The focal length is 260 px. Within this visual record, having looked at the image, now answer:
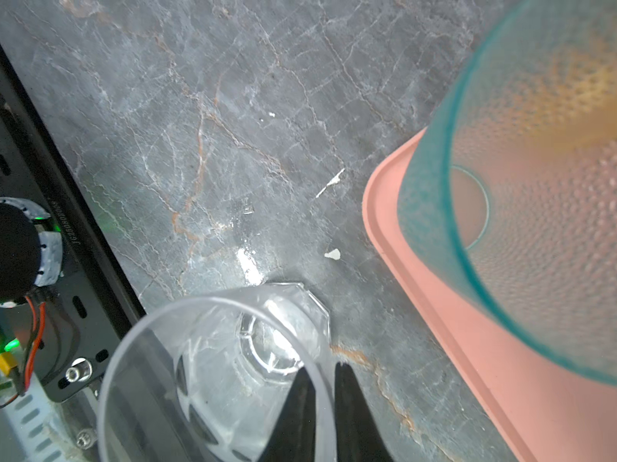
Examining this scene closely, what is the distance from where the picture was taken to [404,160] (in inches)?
6.26

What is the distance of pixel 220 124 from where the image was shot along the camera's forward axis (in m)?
0.184

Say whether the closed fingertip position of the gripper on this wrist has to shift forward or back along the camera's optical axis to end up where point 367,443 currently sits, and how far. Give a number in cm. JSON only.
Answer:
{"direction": "back", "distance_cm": 3.6}

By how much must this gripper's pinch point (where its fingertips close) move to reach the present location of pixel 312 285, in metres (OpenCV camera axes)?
(-0.001, -0.016, 0.080)

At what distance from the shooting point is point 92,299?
0.187 meters

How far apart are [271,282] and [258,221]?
4.0 cm

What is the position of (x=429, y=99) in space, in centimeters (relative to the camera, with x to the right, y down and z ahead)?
(7.7, -7.9, 16.1)

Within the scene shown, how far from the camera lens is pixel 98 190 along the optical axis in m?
0.200

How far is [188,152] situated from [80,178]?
8.7 cm

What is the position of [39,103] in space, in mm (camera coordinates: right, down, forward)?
(-202, -90, 207)

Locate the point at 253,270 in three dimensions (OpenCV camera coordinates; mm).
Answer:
(-37, 26, 181)

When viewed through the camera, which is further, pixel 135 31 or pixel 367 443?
pixel 135 31

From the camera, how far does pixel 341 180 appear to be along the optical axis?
170 mm

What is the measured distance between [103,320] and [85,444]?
8.8 centimetres

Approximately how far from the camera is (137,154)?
7.65 inches

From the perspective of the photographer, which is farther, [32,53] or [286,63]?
[32,53]

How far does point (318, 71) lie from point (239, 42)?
0.194ft

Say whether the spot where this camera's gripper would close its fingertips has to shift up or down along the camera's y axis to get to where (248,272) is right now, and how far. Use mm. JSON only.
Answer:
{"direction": "up", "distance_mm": 23}

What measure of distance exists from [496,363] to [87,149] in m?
0.313

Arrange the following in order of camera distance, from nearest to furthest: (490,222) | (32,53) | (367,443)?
(367,443) < (490,222) < (32,53)

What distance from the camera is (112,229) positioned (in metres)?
0.198

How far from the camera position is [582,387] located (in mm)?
146

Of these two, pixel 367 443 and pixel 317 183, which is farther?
pixel 317 183

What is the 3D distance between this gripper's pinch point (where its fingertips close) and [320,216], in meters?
0.098

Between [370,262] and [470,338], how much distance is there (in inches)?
2.97

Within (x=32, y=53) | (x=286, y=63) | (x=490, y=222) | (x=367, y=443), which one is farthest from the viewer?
(x=32, y=53)

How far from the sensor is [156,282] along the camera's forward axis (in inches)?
7.59
